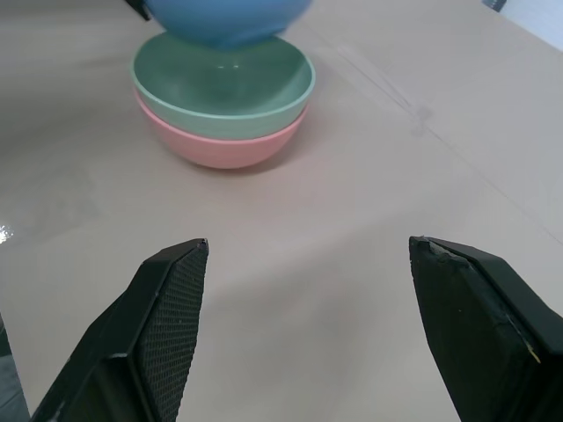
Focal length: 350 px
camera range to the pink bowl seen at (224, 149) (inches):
9.6
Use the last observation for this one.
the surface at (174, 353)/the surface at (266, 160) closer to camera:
surface at (174, 353)
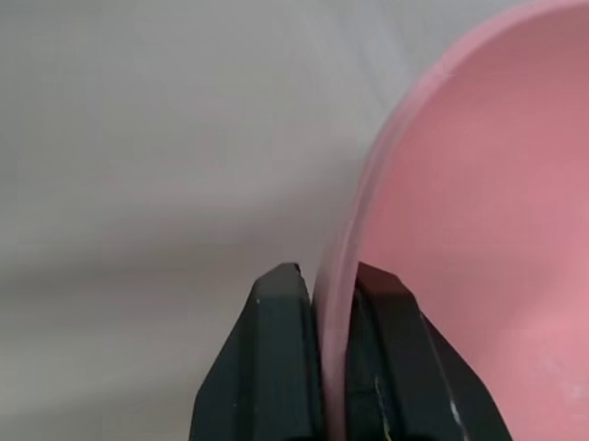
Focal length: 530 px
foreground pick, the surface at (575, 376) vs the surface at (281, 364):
surface at (281, 364)
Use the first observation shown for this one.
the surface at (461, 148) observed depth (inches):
14.2
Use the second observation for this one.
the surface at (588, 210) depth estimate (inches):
5.3
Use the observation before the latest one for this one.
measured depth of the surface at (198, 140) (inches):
9.4
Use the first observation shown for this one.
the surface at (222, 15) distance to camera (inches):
8.7
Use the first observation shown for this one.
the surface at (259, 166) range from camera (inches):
11.5
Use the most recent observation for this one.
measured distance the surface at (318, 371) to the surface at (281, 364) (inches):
0.2
